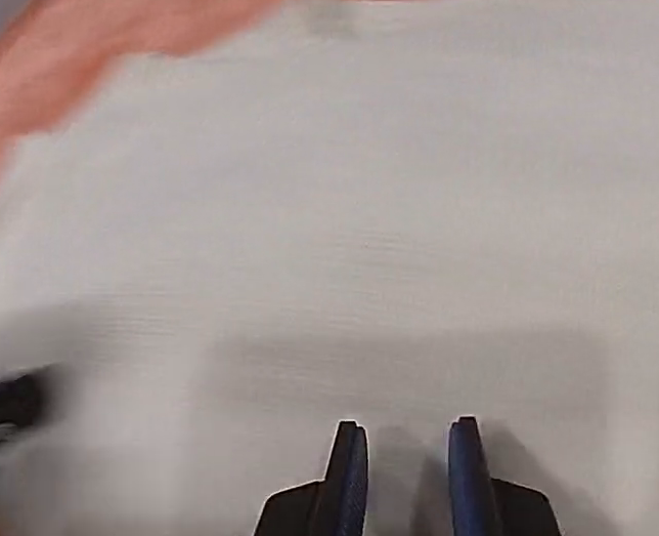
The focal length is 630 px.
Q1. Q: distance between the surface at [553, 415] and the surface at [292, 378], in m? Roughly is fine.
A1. About 0.08 metres.

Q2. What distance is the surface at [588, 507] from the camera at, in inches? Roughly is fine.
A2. About 5 inches.

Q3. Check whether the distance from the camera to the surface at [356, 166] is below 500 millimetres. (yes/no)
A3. Yes.

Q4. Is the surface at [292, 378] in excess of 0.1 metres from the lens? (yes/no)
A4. Yes.

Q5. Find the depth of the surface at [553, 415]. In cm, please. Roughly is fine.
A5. About 15 centimetres.

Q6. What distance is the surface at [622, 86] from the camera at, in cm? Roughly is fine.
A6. About 21 centimetres.

